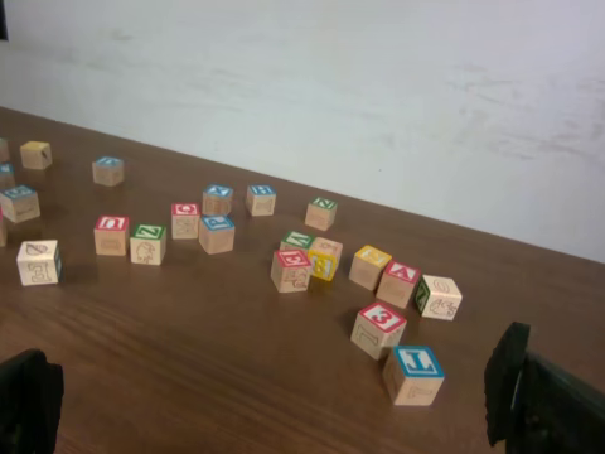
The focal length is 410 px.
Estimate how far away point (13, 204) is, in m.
0.45
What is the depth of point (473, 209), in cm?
56.8
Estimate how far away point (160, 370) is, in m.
0.31
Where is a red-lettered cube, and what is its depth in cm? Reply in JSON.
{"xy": [291, 266], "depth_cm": 39.2}
